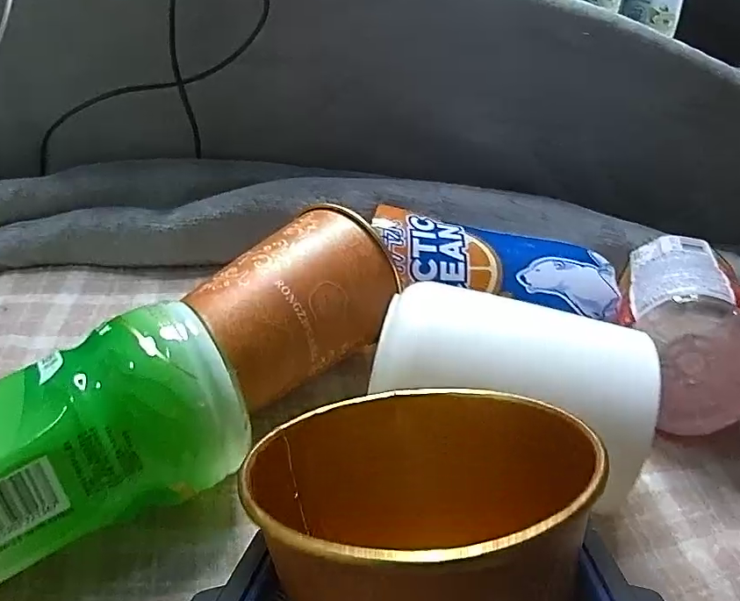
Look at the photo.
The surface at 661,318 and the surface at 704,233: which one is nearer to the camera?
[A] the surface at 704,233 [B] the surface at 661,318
B
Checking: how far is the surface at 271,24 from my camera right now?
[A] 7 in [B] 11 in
B
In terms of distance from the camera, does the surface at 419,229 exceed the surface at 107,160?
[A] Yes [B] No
B
